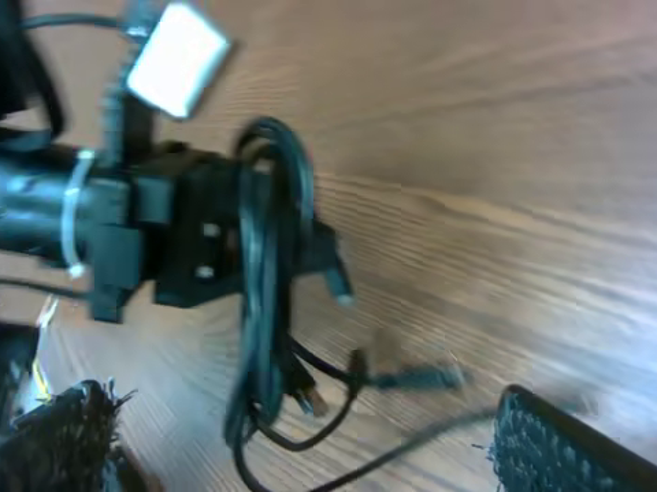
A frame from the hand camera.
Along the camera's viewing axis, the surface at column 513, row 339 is 26.4 cm out.
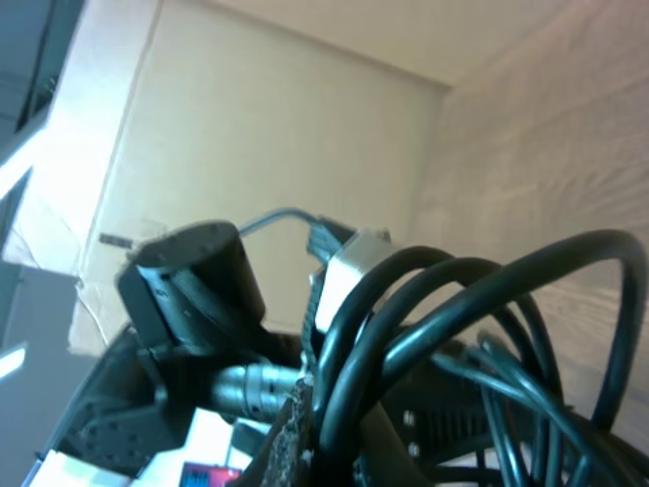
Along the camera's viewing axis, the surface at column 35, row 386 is 247.7 cm out.
